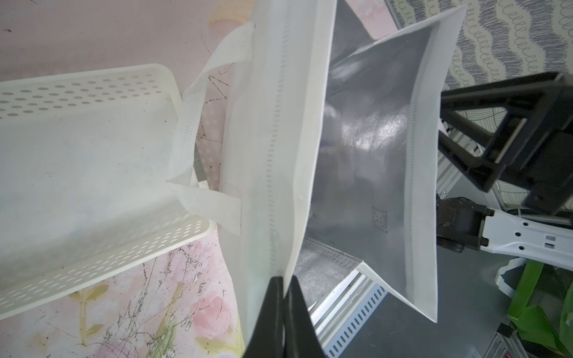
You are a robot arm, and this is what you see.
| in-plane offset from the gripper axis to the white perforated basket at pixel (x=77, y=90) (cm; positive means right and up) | -25.0, 6.3 |
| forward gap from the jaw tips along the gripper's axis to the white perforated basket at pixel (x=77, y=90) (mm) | 199 |
